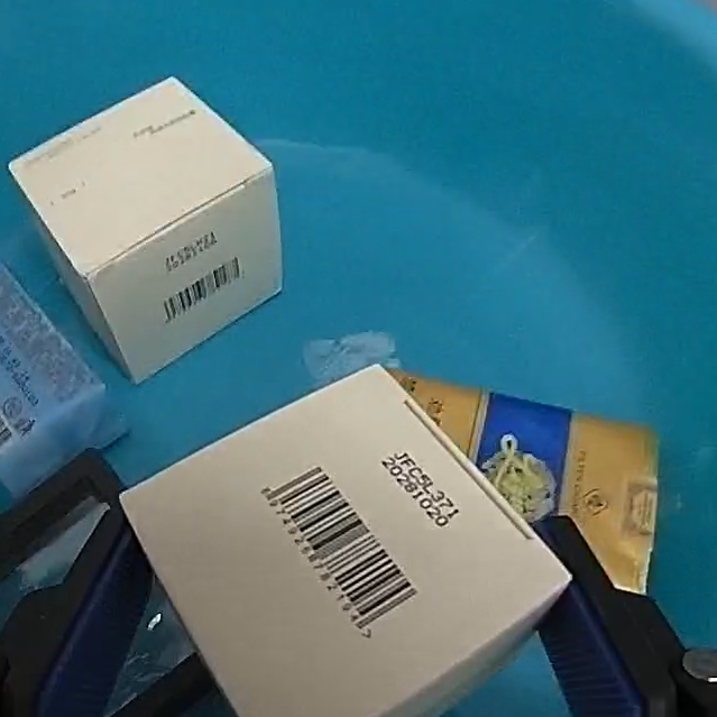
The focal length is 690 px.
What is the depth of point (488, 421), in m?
0.169
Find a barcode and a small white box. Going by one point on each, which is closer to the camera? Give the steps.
Barcode: at (349, 560), depth ≈ 9.6 cm
Small white box: at (156, 205), depth ≈ 17.4 cm
Comparison: 9.6 < 17.4
Closer to the camera: barcode
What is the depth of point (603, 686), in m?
0.076
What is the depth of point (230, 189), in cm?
18.0
